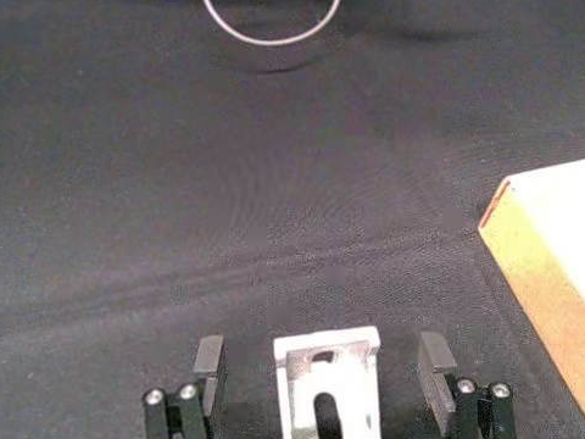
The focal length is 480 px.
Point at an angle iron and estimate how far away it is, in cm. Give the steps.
Location: (328, 390)
Opposite edges: (278, 391), (378, 387)
Apparent size = √((378 − 278)² + (391 − 387)²) = 100 px
Actual size ≈ 3.6 cm
Depth = focal length × actual size ÷ apparent size = 480 × 3.6 ÷ 100 = 17.3 cm
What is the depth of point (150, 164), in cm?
25.8
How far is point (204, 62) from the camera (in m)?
0.312
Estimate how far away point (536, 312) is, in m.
0.203
